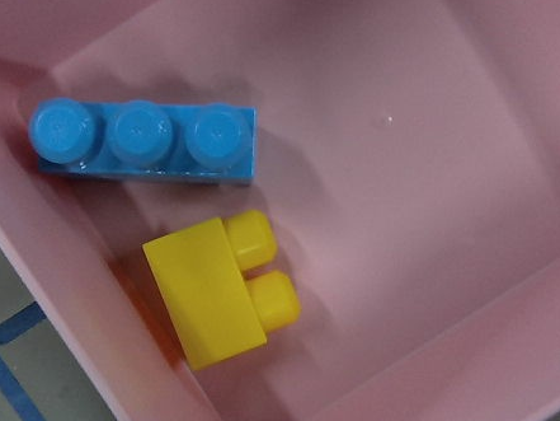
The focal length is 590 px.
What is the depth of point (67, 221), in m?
0.267
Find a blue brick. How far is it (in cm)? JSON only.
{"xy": [132, 140], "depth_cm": 23.1}
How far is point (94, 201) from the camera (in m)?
0.294
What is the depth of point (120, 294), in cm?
27.5
